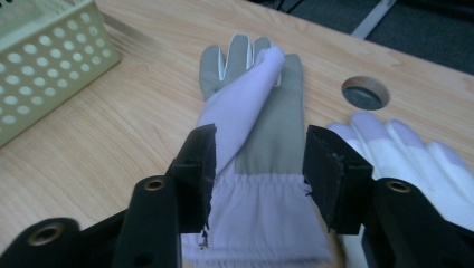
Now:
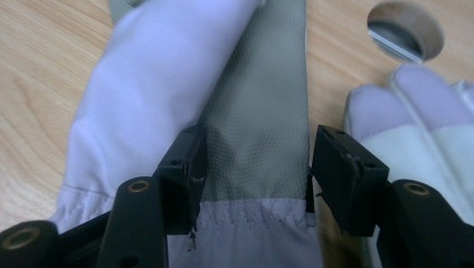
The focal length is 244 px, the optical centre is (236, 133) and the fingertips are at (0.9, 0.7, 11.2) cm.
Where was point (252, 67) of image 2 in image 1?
[271, 116]
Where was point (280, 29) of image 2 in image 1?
[288, 96]
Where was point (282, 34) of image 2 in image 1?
[289, 98]
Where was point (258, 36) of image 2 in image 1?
[276, 101]
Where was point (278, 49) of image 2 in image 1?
[287, 105]
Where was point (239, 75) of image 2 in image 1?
[267, 120]
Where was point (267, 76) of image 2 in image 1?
[282, 120]
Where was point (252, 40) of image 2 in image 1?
[272, 103]
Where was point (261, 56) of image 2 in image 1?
[277, 110]
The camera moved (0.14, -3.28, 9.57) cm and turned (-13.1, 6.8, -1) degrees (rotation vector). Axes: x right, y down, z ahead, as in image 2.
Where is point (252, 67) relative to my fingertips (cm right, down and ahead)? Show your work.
Match in image 1: (271, 116)
Lens distortion: small
Corrected for the turn = (271, 116) rotated by (13.1, -6.8, 1) degrees = (243, 59)
Shift in x = 243 − 252 = -9 px, too small to triangulate
Depth by eye ≈ 11.0 cm
Right of the camera = (x − centre x) × depth ÷ focal length = (252 − 236) × 11.0 ÷ 244 = 0.7 cm
Down from the camera = (y − centre y) × depth ÷ focal length = (67 − 133) × 11.0 ÷ 244 = -3.0 cm
Offset = (right, down, depth) − fingertips = (0.7, -3.0, 11.0) − (0.9, 0.7, 11.2) = (-0.2, -3.7, -0.2) cm
Is that point where the fingertips would close? no
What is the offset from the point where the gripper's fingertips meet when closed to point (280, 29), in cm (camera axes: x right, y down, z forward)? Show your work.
Match in image 1: (288, 96)
Lens distortion: small
Corrected for the turn = (288, 96) rotated by (13.1, -6.8, 1) degrees = (262, 38)
Shift in x = 262 − 280 = -18 px
Pixels from centre = 262 − 236 = 26 px
Depth = (focal length × move right − pixels from centre × move ahead) ÷ shift = (244 × 0.14 − 26 × 9.57) ÷ (-18) = (34.16 − 248.82) ÷ (-18) = -214.66 ÷ (-18) = 11.9 cm
Right of the camera = (x − centre x) × depth ÷ focal length = (280 − 236) × 11.9 ÷ 244 = 2.1 cm
Down from the camera = (y − centre y) × depth ÷ focal length = (29 − 133) × 11.9 ÷ 244 = -5.1 cm
Offset = (right, down, depth) − fingertips = (2.1, -5.1, 11.9) − (0.9, 0.7, 11.2) = (1.2, -5.8, 0.7) cm
Is that point where the fingertips would close? no
